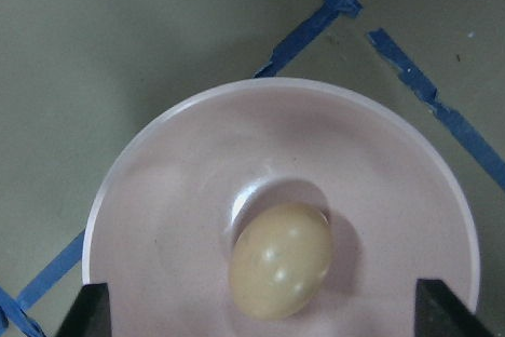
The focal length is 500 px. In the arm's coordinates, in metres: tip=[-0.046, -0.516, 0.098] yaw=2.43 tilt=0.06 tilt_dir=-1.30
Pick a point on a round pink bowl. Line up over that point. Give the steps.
Round pink bowl: at (246, 146)
Going straight down, the gripper lands at: (256, 231)
Offset right in the picture ≈ -0.004 m
Offset up in the picture ≈ 0.035 m
Picture right, in the arm's axes = (cos(yaw), sin(yaw)) = (cos(2.43), sin(2.43)) = (-0.757, 0.653)
Picture up, in the arm's axes = (-sin(yaw), cos(yaw)) = (-0.653, -0.757)
Move = offset right × picture right + offset up × picture up = -0.004 × (-0.757, 0.653) + 0.035 × (-0.653, -0.757) = (-0.020, -0.029) m
Goal = tip + move = (-0.046, -0.516) + (-0.020, -0.029) = (-0.066, -0.545) m
Distance to move = √((-0.020)² + (-0.029)²) = 0.035 m
Lined up before the move (within 0.02 m)? 0.035 ≥ 0.02, so no
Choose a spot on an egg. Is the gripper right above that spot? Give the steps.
Egg: at (280, 261)
Going straight down, the gripper lands at: (256, 231)
Offset right in the picture ≈ 0.010 m
Offset up in the picture ≈ -0.013 m
Picture right, in the arm's axes = (cos(yaw), sin(yaw)) = (cos(2.43), sin(2.43)) = (-0.757, 0.653)
Picture up, in the arm's axes = (-sin(yaw), cos(yaw)) = (-0.653, -0.757)
Move = offset right × picture right + offset up × picture up = 0.010 × (-0.757, 0.653) + (-0.013) × (-0.653, -0.757) = (0.001, 0.016) m
Goal = tip + move = (-0.046, -0.516) + (0.001, 0.016) = (-0.045, -0.500) m
Distance to move = √(0.001² + 0.016²) = 0.016 m
Lined up (within 0.02 m)? 0.016 < 0.02, so yes
